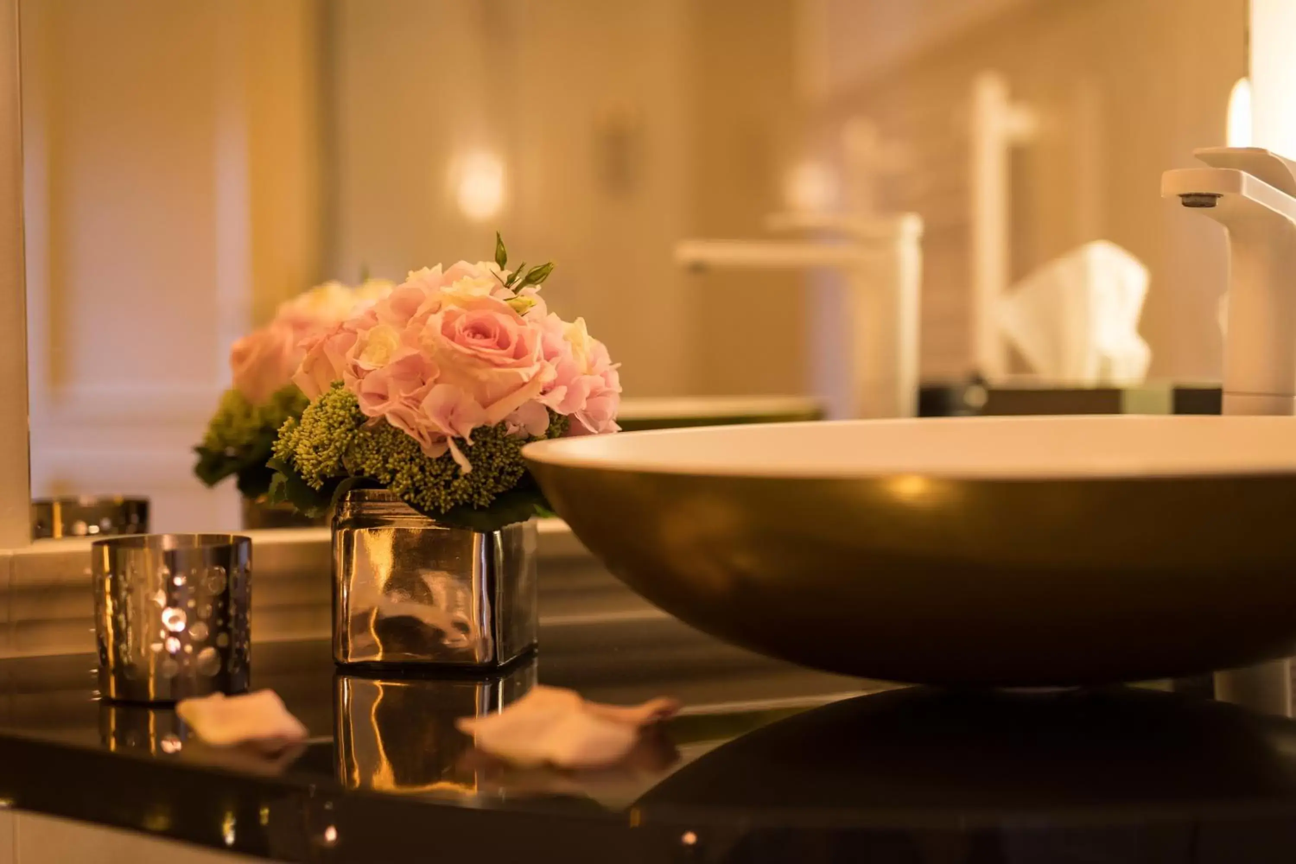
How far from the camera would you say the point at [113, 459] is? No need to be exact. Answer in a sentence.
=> In this image, the depth of the point at [113, 459] is roughly 118 centimeters.
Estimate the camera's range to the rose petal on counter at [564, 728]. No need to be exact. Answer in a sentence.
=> Judging by eye, the rose petal on counter at [564, 728] is 74 centimeters from the camera.
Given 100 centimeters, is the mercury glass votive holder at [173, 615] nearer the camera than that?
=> Yes.
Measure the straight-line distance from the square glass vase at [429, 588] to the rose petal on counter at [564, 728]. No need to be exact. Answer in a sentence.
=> The distance separating the square glass vase at [429, 588] and the rose petal on counter at [564, 728] is roughly 19 centimeters.
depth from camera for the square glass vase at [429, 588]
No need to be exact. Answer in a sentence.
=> Looking through the camera, the square glass vase at [429, 588] is about 91 centimeters away.
